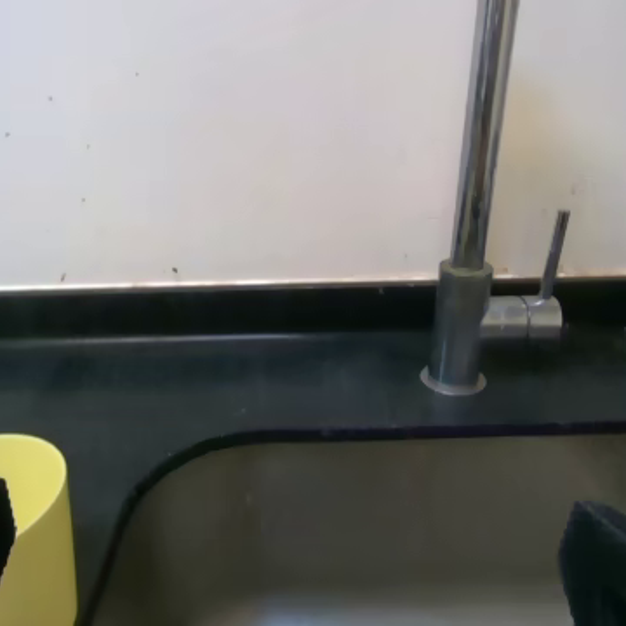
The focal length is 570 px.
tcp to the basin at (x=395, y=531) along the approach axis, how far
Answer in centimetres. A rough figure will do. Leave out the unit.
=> 17
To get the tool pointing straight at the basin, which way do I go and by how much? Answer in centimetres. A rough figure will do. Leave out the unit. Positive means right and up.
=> (+6, -20)
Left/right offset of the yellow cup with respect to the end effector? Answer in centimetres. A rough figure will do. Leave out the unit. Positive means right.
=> -12
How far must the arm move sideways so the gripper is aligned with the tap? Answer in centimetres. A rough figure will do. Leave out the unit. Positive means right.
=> +12
